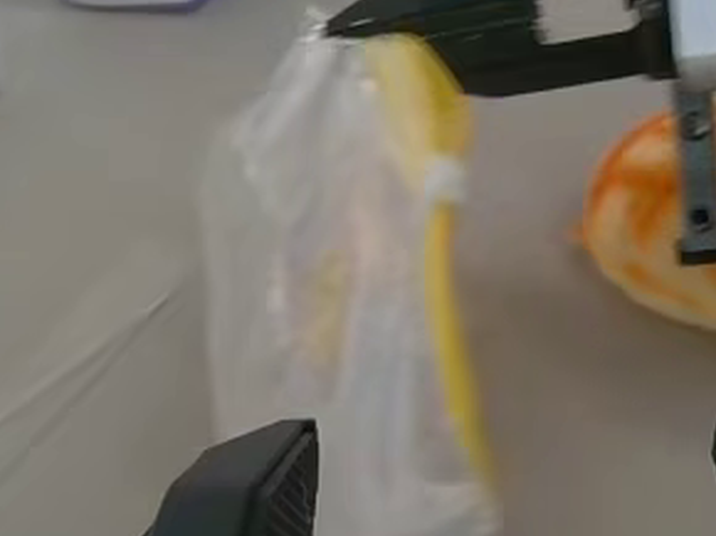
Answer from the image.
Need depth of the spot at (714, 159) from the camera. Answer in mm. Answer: about 199 mm
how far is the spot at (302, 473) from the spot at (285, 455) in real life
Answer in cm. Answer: about 0.4 cm
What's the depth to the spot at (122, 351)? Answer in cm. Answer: about 32.5 cm
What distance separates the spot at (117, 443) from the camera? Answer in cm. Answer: about 29.5 cm
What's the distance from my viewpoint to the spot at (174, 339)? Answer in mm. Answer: about 325 mm
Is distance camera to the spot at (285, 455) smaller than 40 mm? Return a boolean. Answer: false
